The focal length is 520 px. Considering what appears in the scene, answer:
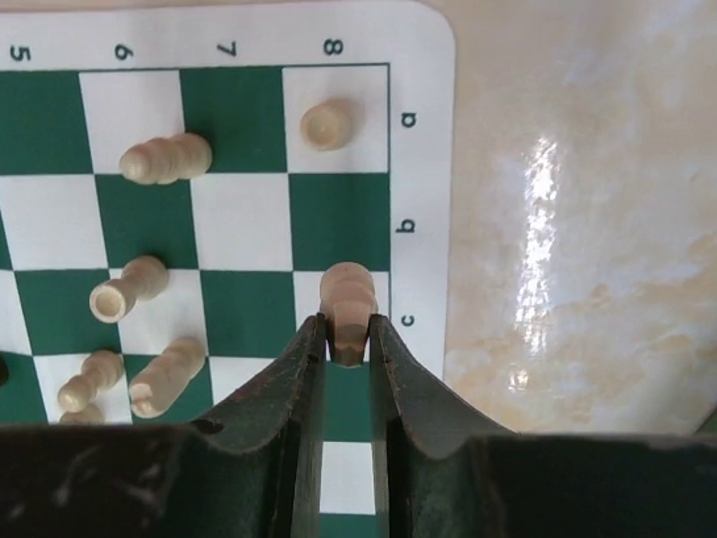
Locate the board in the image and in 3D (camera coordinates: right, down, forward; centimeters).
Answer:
(428,200), at (2.5, -2.5, 18.4)

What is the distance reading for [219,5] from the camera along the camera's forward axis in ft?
0.561

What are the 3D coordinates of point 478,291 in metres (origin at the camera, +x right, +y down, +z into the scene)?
(0.045, 0.008, 0.193)

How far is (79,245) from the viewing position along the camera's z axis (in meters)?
0.199

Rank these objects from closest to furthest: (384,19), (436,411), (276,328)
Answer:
1. (436,411)
2. (384,19)
3. (276,328)

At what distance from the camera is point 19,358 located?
0.215 metres

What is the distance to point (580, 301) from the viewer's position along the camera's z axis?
0.628 feet

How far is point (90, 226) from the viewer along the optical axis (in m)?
0.197

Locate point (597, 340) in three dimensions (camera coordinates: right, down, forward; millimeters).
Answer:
(91, 27, 196)

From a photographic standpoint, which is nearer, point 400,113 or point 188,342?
point 400,113

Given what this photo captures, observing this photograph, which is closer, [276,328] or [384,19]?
[384,19]

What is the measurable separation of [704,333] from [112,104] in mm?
234

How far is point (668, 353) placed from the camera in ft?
0.639

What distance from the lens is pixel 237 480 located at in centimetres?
4.4

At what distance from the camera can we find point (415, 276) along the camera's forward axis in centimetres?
19.3

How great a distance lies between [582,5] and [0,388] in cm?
27.0

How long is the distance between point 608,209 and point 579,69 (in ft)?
0.163

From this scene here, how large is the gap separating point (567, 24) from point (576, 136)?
36 mm
